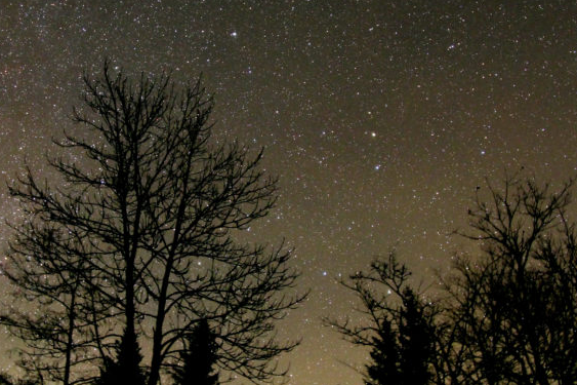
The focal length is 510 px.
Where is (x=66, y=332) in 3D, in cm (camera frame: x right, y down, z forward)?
(-301, 189, 651)

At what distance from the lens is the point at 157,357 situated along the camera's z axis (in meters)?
6.73

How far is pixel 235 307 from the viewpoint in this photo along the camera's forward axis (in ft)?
23.8

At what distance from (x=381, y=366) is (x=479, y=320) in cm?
1056

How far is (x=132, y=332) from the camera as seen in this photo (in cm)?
684

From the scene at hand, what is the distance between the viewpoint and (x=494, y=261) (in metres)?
13.9

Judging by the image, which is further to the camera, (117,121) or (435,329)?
(435,329)

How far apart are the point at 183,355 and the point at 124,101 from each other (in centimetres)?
394

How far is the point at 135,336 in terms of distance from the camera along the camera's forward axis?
6.85m

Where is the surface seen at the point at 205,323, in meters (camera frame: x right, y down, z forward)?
(-1.20, 1.87, 7.13)

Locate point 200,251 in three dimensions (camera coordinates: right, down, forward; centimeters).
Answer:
(-133, 87, 745)

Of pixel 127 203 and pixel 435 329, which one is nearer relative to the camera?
pixel 127 203

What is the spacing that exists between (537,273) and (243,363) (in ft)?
29.1

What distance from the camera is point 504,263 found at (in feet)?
45.5

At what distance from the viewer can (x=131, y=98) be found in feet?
25.1

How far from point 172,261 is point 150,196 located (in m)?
1.03

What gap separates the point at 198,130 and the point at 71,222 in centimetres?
240

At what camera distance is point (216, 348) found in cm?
723

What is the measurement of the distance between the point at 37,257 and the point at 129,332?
1648 millimetres

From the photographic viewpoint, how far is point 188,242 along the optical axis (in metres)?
7.39
